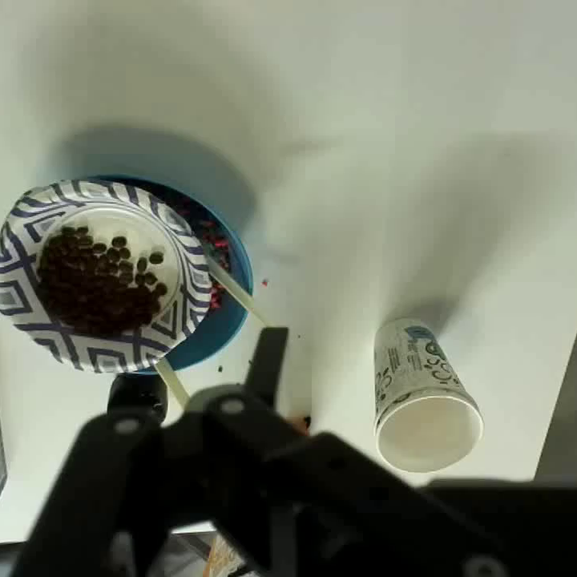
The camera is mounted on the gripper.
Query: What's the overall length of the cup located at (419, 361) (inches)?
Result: 5.1
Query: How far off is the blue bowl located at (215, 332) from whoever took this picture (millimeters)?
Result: 494
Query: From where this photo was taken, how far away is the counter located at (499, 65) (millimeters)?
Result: 448
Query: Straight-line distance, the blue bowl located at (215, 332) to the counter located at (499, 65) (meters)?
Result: 0.309
